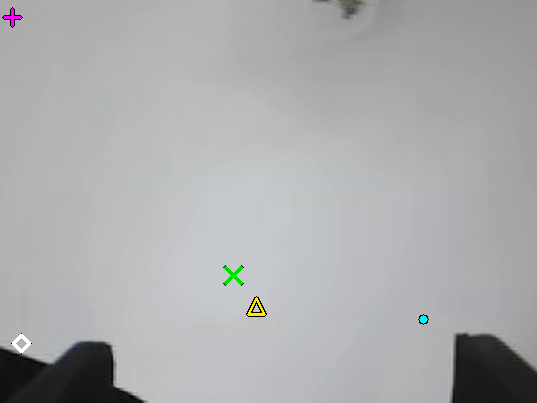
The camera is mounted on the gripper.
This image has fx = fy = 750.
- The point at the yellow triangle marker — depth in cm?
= 29.7
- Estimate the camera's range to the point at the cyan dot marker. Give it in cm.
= 28.7
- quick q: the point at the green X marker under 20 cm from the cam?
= No
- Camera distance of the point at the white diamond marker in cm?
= 31.5
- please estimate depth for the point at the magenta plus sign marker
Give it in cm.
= 27.7
